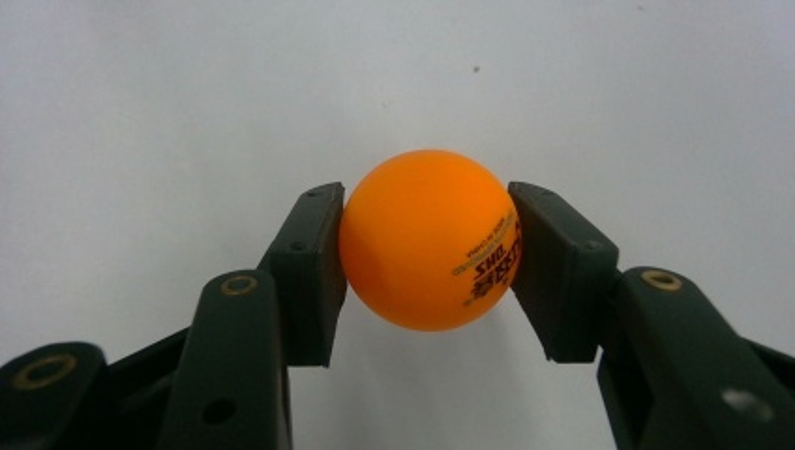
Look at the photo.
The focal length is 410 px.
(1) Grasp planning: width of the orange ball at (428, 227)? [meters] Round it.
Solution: 0.04 m
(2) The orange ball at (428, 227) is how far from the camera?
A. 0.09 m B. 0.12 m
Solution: A. 0.09 m
